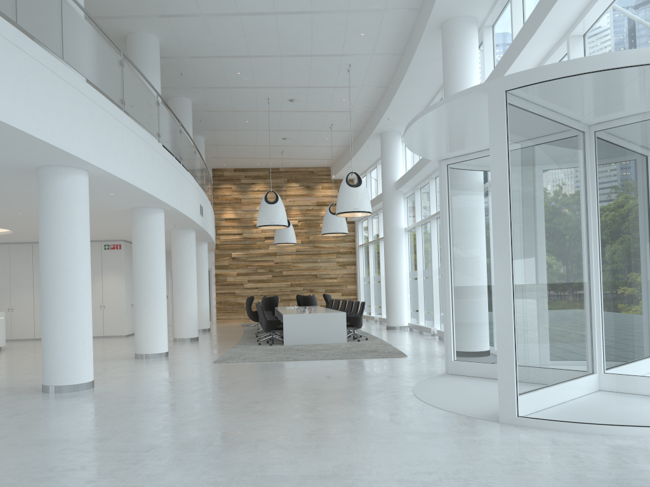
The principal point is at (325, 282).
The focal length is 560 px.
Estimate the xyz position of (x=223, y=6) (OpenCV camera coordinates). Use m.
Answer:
(-1.91, -5.21, 10.60)

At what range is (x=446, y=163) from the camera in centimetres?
814

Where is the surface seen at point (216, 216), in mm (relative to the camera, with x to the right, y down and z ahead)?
(-4698, -2847, 24293)

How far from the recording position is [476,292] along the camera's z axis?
7.85 meters

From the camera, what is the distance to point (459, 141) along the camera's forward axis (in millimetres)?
7190

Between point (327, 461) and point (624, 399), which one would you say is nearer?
point (327, 461)

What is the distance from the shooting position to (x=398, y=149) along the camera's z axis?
17.5m

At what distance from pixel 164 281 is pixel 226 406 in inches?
236

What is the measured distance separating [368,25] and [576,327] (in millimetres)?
8896

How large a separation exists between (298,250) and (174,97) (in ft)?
33.8

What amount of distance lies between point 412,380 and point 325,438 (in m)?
3.16

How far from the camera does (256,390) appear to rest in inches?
290

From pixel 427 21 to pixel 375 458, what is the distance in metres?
8.79

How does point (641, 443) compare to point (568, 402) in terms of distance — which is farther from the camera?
point (568, 402)

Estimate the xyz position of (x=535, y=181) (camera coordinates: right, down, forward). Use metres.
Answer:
(1.87, -0.90, 4.99)

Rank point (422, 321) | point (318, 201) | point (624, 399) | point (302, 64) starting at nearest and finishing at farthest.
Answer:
point (624, 399) < point (302, 64) < point (422, 321) < point (318, 201)

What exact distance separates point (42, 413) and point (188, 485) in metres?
3.38

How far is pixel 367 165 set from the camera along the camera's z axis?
2212 centimetres

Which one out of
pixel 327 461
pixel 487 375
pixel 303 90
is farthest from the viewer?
pixel 303 90

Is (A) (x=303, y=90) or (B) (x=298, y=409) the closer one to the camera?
(B) (x=298, y=409)

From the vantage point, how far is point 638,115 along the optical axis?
4637mm

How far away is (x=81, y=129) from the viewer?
7380 millimetres

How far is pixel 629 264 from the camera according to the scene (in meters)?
4.65
